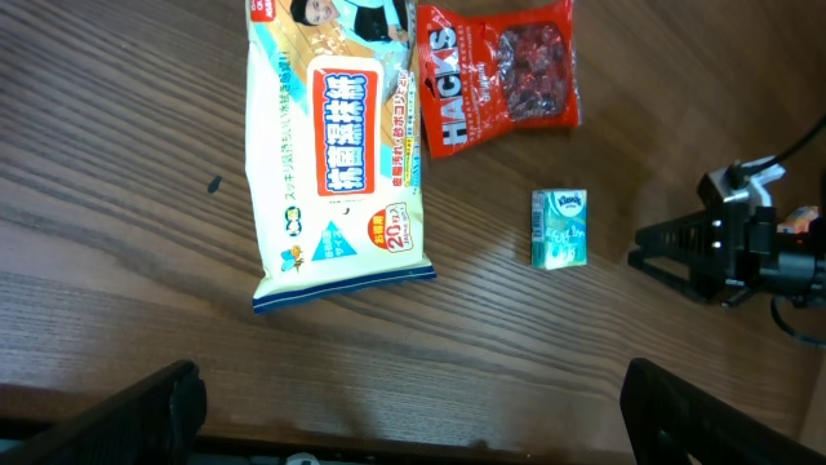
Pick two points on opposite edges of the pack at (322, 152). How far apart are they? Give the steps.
Actual size ≈ 11.8 cm
Edge pixels: (247, 156), (418, 148)
Apparent size = √((418 − 247)² + (156 − 148)²) = 171 px
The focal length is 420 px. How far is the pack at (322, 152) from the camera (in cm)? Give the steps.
Depth = focal length × actual size ÷ apparent size = 420 × 11.8 ÷ 171 = 29.0 cm
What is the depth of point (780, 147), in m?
0.591
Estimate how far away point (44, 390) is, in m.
0.251
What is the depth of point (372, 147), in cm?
29.4
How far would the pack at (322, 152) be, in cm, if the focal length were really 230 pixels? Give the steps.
Depth = focal length × actual size ÷ apparent size = 230 × 11.8 ÷ 171 = 15.9 cm
